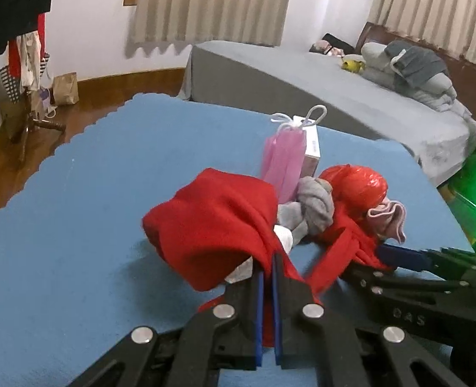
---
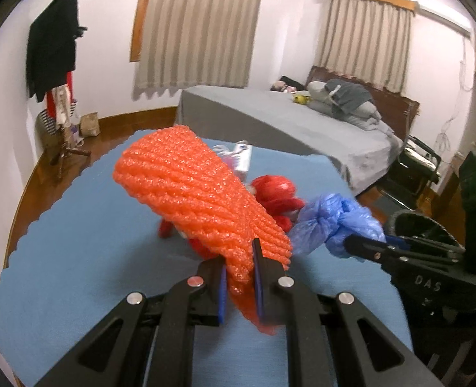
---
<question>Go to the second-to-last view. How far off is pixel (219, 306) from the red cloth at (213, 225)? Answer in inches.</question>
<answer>1.8 inches.</answer>
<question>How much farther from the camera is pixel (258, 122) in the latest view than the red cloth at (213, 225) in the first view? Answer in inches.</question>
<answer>37.1 inches.</answer>
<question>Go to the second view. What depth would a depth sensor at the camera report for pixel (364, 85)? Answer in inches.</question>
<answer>77.1 inches.</answer>
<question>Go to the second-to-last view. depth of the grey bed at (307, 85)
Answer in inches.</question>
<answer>39.6 inches.</answer>
